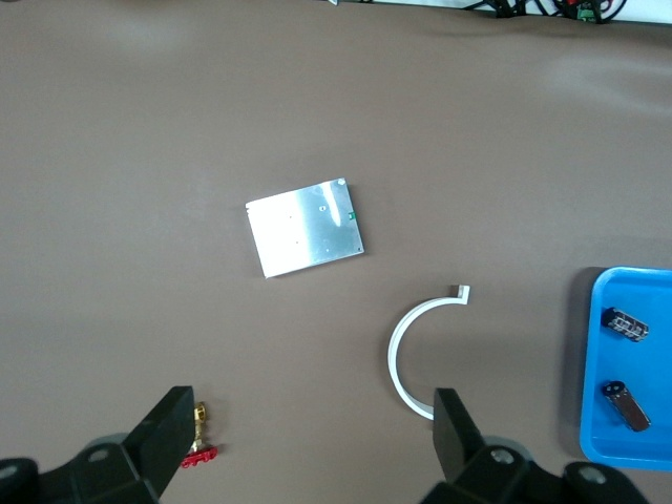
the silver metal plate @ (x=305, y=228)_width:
5.1 in
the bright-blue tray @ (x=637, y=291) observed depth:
21.8 in
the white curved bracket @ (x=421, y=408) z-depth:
21.0 in
